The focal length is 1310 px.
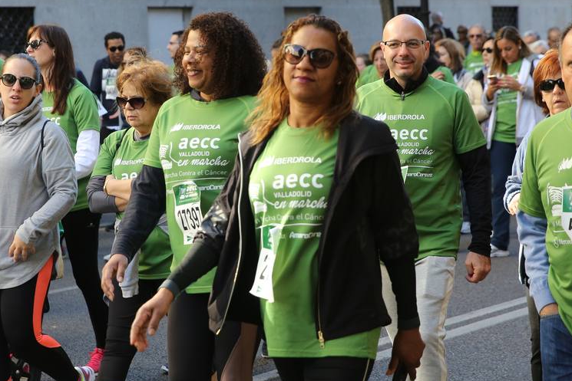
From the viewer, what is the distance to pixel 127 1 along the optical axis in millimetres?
20886

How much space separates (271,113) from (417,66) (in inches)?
67.0

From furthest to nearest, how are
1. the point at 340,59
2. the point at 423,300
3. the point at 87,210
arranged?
the point at 87,210 → the point at 423,300 → the point at 340,59

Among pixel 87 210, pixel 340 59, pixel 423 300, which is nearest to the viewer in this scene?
pixel 340 59

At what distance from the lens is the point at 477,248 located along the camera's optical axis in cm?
554

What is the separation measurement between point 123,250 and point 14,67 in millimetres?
1378

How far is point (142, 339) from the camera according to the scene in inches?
158

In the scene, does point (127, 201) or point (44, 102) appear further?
point (44, 102)

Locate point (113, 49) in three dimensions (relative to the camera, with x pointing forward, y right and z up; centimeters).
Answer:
(1383, -184, 150)

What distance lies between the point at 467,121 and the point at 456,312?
3.43 m

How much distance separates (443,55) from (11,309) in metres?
7.91

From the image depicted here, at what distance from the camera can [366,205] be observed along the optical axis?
3.94 metres

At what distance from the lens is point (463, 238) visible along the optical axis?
12631mm

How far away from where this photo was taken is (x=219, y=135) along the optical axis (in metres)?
5.08

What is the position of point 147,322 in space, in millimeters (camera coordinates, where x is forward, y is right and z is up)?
(3978, -419, -400)

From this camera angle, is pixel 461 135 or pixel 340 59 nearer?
pixel 340 59

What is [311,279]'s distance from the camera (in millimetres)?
3932

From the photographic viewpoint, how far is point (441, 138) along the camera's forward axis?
18.4ft

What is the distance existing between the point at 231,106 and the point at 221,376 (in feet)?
3.65

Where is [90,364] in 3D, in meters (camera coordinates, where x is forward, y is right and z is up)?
(7.00, -1.05, -0.93)

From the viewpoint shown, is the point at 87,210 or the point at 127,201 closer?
the point at 127,201

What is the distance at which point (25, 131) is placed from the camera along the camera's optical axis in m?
5.96

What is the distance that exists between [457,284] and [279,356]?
6233 mm
